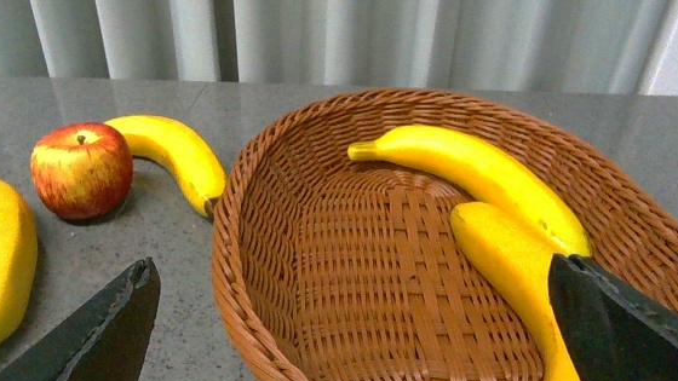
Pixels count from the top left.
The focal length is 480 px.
Up or down in the image: which way must the brown wicker basket at (356, 312) move to reach the apple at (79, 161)?
Answer: Up.
Which side of the image should the apple move toward to become horizontally centred?
Answer: Right.
Quick one: in the image, is the brown wicker basket at (356, 312) right of the apple or left of it?
Answer: Right.
